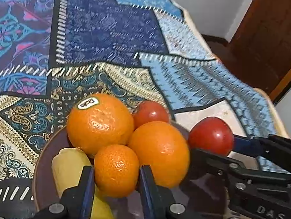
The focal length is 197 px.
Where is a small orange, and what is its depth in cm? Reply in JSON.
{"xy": [116, 170], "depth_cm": 11.6}
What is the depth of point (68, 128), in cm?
18.4
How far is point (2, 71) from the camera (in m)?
0.251
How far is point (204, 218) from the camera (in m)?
0.071
